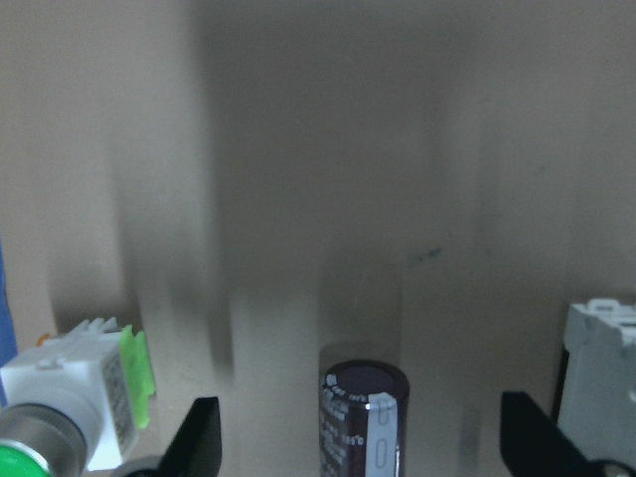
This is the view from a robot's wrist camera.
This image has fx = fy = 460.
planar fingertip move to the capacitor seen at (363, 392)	Right 0 cm; up 1 cm.
